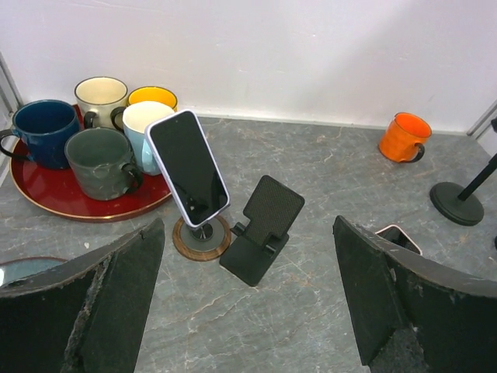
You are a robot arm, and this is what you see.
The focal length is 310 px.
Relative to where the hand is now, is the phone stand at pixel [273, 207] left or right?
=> Right.
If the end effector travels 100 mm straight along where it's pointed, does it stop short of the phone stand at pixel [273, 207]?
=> Yes.
